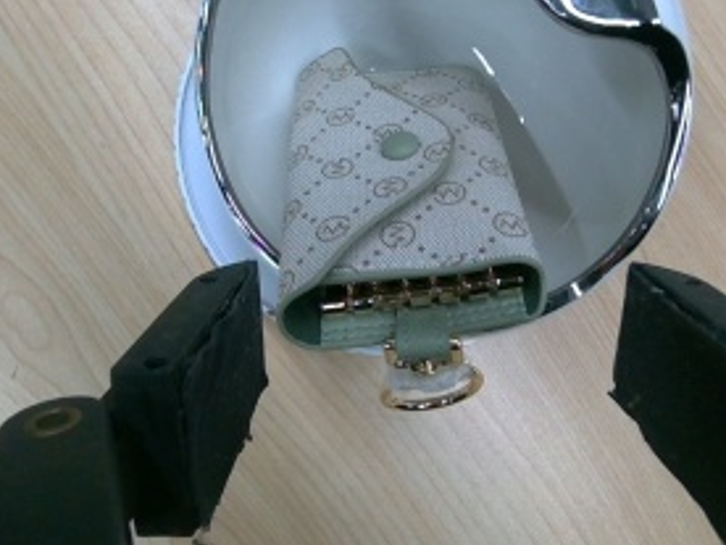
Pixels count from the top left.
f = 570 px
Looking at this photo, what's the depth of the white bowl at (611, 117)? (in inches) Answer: I'd estimate 5.9 in.
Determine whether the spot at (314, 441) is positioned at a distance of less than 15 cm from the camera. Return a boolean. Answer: False
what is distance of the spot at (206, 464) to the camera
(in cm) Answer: Close to 7.3 cm.
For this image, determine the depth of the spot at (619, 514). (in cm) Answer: That's 23.4 cm.
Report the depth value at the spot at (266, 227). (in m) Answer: Depth: 0.159 m.
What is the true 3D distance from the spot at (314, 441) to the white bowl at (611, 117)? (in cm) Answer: Somewhere around 15.7 cm.
